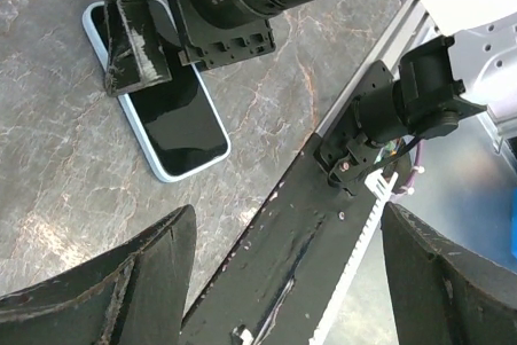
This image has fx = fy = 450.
How far is the phone seen at (173,117) beyond where the jaws currently end, along the gripper axis? Answer in meters. -> 0.181m.
What left-right shift would put the TCP in line with the phone seen at (173,117)? Answer in meters. -> Left 0.096m.
